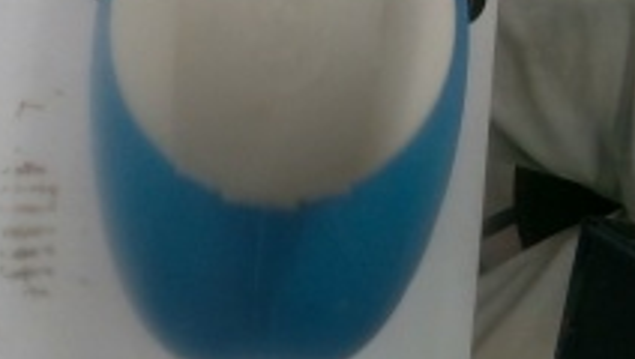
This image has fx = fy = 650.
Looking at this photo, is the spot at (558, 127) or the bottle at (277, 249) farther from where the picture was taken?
spot at (558, 127)
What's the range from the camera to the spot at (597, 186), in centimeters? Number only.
54.7
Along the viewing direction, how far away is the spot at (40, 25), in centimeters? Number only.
33.1
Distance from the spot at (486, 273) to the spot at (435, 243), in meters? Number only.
0.205
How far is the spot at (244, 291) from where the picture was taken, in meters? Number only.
0.080
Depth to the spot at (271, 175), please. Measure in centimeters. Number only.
6.5
